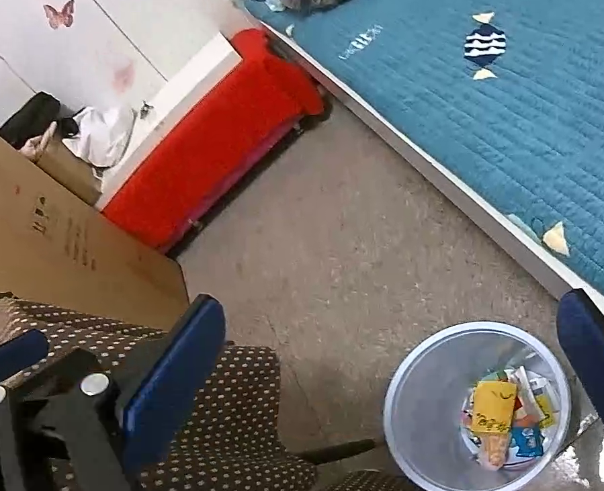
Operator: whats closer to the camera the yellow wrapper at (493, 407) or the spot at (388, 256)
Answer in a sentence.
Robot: Of the yellow wrapper at (493, 407) and the spot at (388, 256), the lower depth value goes to the yellow wrapper at (493, 407).
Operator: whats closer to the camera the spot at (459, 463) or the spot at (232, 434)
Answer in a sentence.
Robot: Of the spot at (459, 463) and the spot at (232, 434), the lower depth value goes to the spot at (232, 434).
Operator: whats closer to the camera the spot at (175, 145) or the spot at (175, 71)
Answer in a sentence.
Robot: Of the spot at (175, 145) and the spot at (175, 71), the lower depth value goes to the spot at (175, 145).
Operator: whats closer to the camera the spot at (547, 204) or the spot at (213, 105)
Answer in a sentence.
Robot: Of the spot at (547, 204) and the spot at (213, 105), the lower depth value goes to the spot at (547, 204).
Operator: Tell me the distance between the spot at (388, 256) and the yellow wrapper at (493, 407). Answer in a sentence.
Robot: Measured in 3D, the distance from the spot at (388, 256) to the yellow wrapper at (493, 407) is 453 mm.
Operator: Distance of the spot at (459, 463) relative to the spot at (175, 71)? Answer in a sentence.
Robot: The actual distance between the spot at (175, 71) and the spot at (459, 463) is close to 1487 mm.
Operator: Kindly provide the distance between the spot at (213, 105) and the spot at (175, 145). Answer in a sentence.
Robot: The spot at (213, 105) and the spot at (175, 145) are 170 mm apart.
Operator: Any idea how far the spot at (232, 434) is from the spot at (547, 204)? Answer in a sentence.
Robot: Going straight from the spot at (232, 434) to the spot at (547, 204) covers 397 mm.
